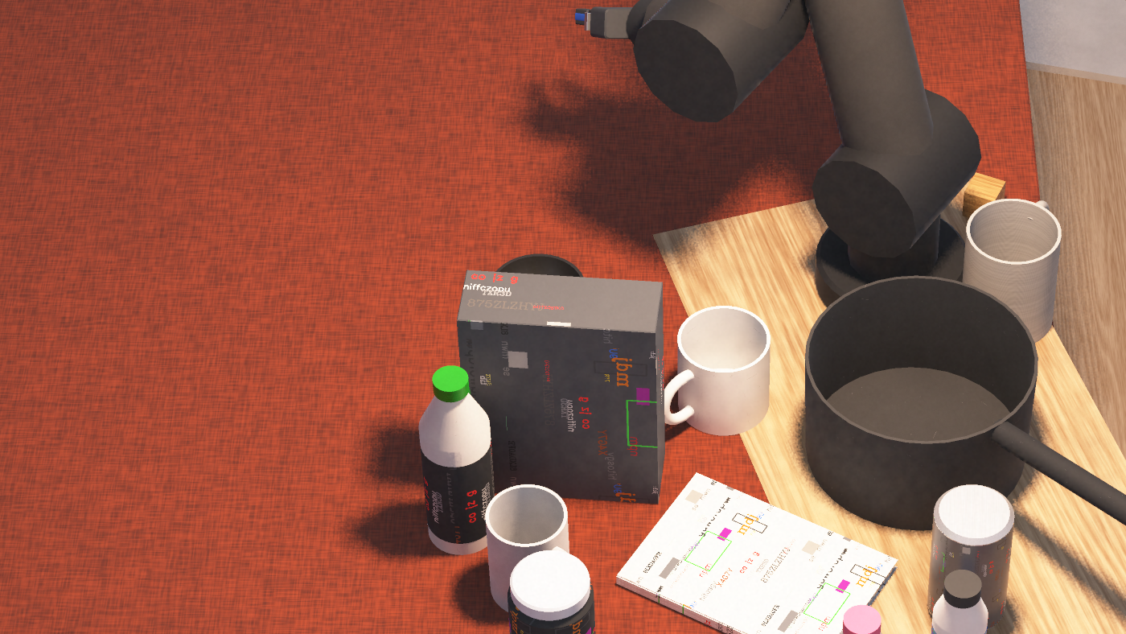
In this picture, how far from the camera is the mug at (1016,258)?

3.03 m

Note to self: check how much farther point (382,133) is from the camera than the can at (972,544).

0.55 m

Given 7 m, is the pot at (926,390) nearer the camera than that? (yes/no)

yes

